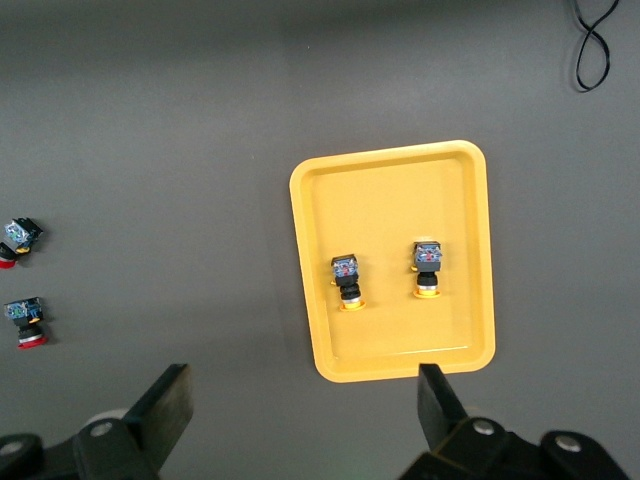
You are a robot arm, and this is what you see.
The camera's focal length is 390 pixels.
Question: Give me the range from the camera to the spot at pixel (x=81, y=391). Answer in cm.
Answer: approximately 64.8 cm

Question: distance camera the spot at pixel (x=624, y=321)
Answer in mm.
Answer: approximately 564 mm

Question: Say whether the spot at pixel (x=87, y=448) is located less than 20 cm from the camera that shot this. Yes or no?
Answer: yes

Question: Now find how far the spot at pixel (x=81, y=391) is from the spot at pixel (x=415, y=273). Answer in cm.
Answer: approximately 58.7 cm

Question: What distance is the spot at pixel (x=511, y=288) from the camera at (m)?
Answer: approximately 0.566 m

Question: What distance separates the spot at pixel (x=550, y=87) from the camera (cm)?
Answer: approximately 51.3 cm

